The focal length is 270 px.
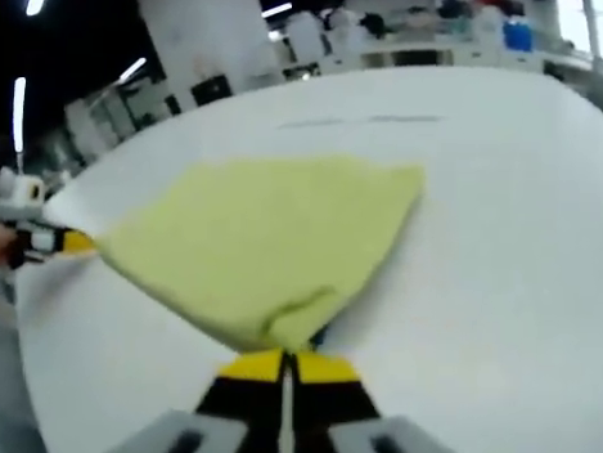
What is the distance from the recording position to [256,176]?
31.6 cm

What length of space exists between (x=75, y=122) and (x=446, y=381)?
6491mm

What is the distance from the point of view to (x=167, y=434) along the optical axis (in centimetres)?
4.7

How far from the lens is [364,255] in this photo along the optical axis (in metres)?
0.17

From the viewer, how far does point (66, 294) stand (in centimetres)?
24.5

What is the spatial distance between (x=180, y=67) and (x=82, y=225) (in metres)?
2.95

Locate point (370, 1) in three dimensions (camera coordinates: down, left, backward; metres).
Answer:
(-5.082, -1.693, -4.410)

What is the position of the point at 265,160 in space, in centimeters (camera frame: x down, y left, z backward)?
(-9.3, 5.0, -36.9)

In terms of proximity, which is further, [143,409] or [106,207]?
[106,207]

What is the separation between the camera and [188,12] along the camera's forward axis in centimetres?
203.4

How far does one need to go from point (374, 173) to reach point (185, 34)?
3163 mm

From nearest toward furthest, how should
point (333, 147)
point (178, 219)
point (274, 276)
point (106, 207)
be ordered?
1. point (274, 276)
2. point (178, 219)
3. point (333, 147)
4. point (106, 207)

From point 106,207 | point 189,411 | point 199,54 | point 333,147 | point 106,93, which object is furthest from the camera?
point 106,93

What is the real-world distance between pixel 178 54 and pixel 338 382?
3411mm

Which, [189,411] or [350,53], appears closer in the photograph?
[189,411]

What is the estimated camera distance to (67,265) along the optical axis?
0.31 m

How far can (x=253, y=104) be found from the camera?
827 millimetres

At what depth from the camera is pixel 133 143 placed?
3.899ft

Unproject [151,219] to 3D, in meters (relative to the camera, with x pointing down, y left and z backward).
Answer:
(-0.009, 0.197, -0.315)

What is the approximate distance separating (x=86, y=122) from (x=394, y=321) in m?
6.46

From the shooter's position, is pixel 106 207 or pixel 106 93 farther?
pixel 106 93

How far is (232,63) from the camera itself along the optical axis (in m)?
2.41

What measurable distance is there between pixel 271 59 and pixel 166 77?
1462mm
